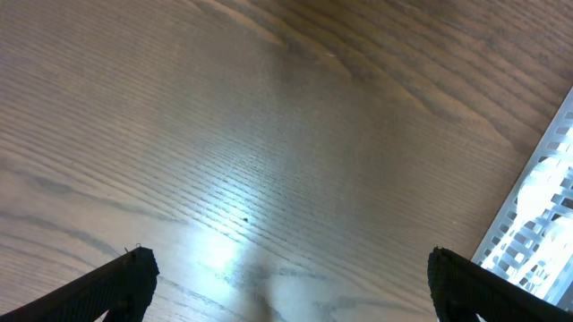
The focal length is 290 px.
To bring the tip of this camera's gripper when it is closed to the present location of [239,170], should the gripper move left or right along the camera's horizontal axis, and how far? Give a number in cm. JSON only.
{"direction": "left", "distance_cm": 4.4}

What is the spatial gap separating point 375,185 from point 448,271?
0.621 ft

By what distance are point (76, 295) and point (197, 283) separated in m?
0.24

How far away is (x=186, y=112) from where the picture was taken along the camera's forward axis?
252 mm

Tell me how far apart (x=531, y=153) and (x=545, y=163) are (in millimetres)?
14

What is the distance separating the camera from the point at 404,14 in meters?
0.24

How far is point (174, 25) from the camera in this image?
0.24 m

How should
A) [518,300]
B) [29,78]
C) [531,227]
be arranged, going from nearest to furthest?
[518,300]
[29,78]
[531,227]

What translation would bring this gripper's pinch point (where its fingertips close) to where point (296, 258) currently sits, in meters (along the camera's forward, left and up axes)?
(0.187, -0.009, -0.061)

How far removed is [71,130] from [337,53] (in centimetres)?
24.2

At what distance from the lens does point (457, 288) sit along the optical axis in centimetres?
7.6

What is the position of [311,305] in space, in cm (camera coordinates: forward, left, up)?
(29.3, -2.3, -14.6)

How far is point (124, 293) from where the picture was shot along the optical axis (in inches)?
3.21

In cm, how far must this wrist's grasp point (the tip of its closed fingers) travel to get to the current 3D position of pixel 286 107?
17.6

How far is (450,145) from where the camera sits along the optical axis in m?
0.26

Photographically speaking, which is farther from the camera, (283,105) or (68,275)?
(68,275)

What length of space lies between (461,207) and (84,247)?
36.3 centimetres

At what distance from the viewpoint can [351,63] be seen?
244 mm

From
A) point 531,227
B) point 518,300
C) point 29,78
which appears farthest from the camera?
point 531,227

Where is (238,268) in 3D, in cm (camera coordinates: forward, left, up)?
(28.4, 4.9, -10.5)

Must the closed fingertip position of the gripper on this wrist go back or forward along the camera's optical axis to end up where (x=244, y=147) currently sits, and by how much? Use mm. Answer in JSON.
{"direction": "forward", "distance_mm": 164}

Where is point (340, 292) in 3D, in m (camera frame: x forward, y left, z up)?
(0.291, -0.052, -0.132)

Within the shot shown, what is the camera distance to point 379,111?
0.25 m

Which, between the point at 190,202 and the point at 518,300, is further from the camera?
the point at 190,202

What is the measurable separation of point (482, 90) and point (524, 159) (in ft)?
0.25

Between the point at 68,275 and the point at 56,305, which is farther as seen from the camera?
the point at 68,275

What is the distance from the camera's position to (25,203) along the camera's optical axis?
0.883ft
